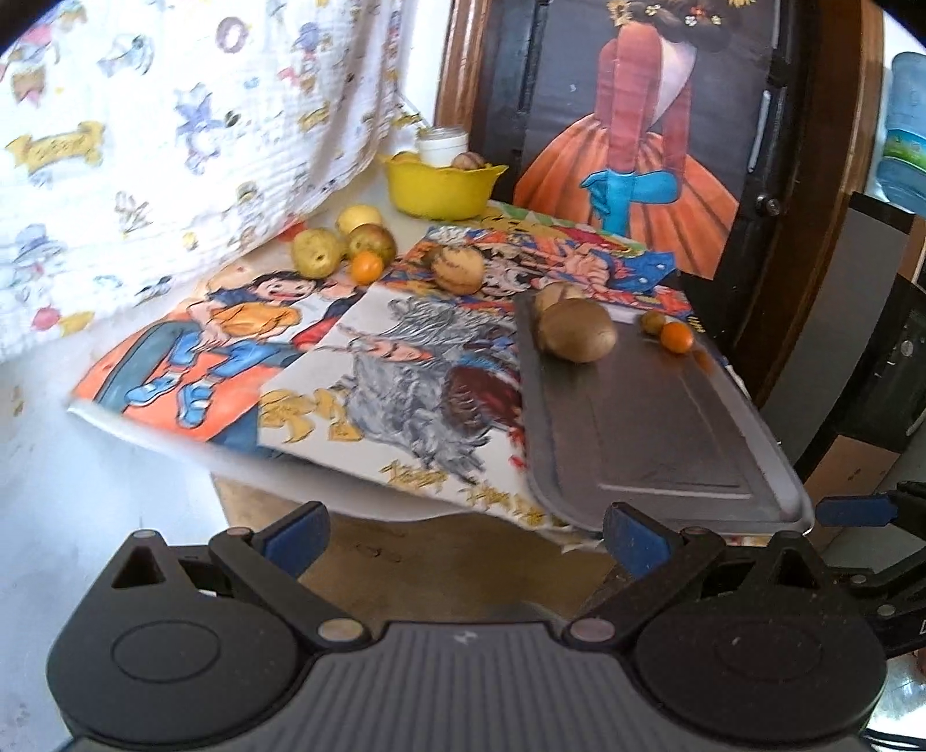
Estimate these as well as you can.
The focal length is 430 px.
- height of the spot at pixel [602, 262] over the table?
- ~0.035 meters.
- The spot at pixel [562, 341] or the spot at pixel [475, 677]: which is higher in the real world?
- The spot at pixel [475, 677].
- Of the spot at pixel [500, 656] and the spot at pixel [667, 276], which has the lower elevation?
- The spot at pixel [667, 276].
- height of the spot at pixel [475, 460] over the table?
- ~0.000 meters.
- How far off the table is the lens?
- ~0.138 meters.
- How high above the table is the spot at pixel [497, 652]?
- ~0.080 meters.
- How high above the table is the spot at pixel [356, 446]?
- ~0.000 meters.
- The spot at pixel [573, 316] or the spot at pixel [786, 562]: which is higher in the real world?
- The spot at pixel [786, 562].
